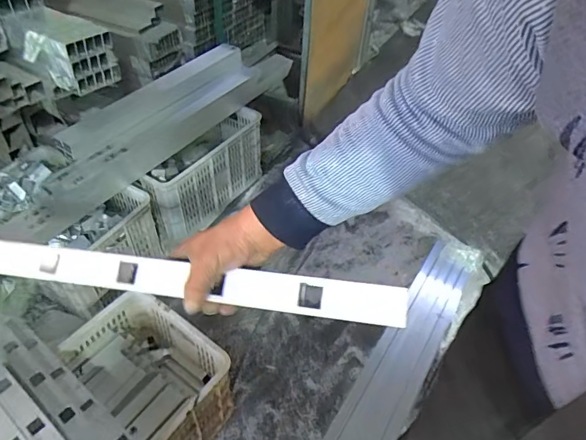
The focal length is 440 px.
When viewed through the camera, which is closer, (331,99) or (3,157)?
(3,157)

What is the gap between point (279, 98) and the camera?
6.807 feet

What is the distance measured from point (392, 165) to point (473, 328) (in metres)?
0.24

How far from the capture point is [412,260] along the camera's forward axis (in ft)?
5.11

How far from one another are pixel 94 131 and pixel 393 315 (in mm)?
1111

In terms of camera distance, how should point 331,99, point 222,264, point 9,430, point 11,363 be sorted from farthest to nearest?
point 331,99
point 11,363
point 9,430
point 222,264

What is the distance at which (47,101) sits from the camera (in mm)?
1322

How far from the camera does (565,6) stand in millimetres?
193

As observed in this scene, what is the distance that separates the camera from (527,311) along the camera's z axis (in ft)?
1.40

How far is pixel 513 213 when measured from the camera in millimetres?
1760

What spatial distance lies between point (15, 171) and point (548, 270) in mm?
1426

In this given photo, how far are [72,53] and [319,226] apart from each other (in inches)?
39.61

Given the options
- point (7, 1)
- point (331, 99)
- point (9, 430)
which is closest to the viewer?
point (9, 430)

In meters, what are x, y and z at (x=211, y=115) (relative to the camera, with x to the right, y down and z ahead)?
(-0.288, -0.366, 1.536)

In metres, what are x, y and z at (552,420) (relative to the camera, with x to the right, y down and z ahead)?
(0.219, 0.169, 0.380)

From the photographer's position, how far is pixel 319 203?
47.1 cm

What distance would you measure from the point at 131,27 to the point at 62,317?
1133 millimetres

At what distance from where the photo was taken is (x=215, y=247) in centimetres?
47.8

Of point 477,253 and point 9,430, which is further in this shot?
point 477,253

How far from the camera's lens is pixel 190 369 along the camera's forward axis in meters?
1.17

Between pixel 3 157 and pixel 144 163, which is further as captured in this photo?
pixel 3 157

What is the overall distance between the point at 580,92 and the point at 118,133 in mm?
1296

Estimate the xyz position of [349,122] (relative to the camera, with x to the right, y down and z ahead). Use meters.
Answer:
(0.058, -0.101, 0.460)
